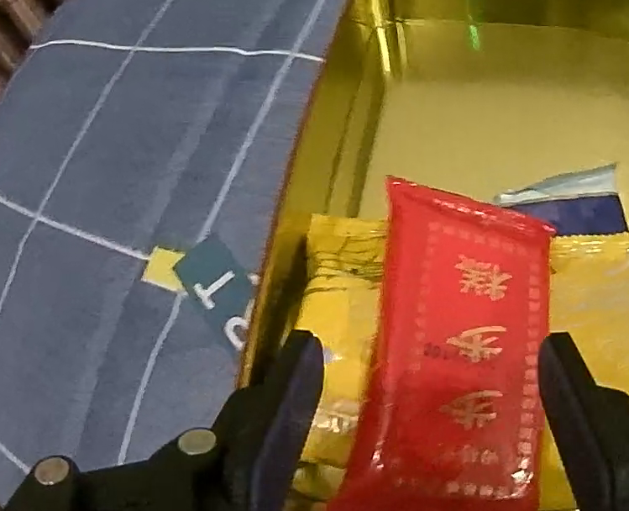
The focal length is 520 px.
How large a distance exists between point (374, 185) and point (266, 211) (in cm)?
5.0

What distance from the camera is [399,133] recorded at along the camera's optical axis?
0.23 meters

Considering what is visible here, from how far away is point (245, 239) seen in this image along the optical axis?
23.2cm

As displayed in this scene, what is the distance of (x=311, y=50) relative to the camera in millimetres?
266

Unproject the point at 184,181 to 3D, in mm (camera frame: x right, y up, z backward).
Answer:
(-67, 36, -256)

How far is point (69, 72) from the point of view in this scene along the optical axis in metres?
0.33

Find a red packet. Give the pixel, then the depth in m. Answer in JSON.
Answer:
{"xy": [459, 364], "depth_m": 0.140}

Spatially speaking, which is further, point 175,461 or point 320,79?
point 320,79

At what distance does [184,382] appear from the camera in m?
0.21

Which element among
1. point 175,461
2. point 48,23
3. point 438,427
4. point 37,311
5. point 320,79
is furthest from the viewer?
point 48,23

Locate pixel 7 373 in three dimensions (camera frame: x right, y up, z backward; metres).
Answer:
(-0.173, -0.068, -0.246)

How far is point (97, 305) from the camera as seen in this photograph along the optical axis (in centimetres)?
24.4

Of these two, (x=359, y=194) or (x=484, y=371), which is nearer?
(x=484, y=371)

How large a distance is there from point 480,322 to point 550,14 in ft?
0.58

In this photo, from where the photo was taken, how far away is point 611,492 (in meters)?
0.06

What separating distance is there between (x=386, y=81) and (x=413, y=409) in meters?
0.17

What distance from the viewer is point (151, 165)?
0.876 feet

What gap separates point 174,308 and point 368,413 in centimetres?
12.2
